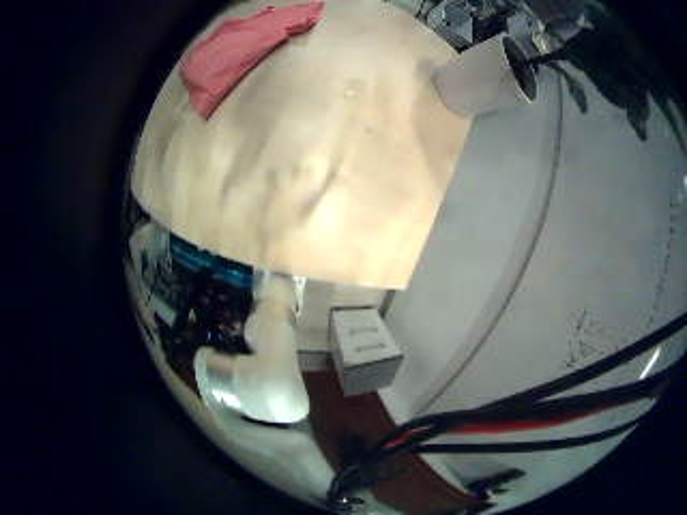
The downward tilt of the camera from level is 64°.
